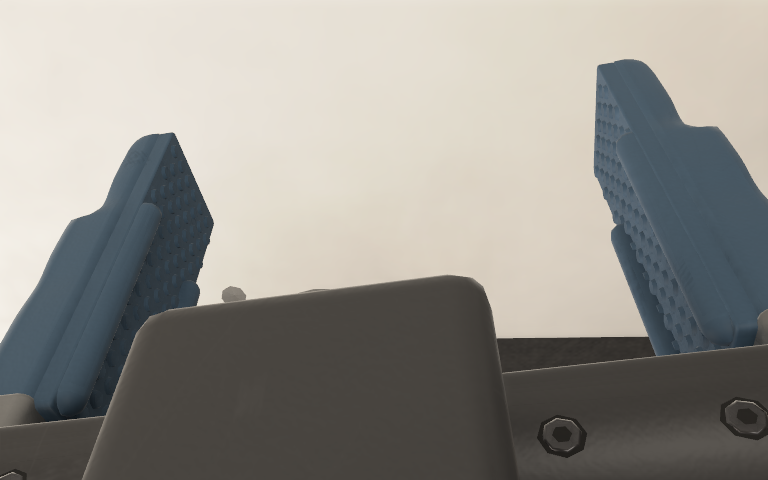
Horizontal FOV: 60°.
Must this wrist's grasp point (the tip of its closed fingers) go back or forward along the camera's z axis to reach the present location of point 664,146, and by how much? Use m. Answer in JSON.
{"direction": "back", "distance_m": 0.041}

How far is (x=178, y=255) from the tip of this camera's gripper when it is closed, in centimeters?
5.3

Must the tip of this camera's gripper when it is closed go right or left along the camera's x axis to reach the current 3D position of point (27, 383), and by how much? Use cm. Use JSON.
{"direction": "left", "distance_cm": 5.4}

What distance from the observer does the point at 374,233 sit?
37.6 cm

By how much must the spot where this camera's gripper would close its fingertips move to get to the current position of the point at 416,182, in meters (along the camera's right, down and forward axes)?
(0.016, -0.009, 0.195)

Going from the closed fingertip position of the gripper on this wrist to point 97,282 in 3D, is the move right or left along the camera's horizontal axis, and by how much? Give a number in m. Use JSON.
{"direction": "left", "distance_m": 0.051}

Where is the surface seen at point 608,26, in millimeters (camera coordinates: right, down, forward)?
(99, -94, 295)

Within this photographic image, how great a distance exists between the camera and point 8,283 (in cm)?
40.4

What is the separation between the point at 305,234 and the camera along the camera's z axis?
37.7 cm

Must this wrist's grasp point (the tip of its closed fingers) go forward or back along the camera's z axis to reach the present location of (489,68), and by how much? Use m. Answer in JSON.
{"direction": "forward", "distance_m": 0.152}

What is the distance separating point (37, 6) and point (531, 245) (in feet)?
0.895

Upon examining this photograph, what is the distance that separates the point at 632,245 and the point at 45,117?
29.8cm

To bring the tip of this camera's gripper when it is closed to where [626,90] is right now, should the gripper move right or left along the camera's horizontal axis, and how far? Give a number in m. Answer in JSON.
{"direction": "right", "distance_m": 0.047}

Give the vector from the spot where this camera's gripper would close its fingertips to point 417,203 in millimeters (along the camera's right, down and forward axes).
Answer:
(17, 1, 205)

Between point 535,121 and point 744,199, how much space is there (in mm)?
232

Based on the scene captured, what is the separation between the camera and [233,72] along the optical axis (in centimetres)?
31.1

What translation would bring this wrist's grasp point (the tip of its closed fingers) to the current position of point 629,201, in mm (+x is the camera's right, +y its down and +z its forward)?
(47, 14, -26)

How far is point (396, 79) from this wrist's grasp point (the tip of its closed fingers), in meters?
0.165

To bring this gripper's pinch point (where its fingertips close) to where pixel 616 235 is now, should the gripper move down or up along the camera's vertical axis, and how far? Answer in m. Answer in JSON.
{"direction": "down", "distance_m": 0.020}

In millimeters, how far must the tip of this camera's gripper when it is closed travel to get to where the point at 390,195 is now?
201
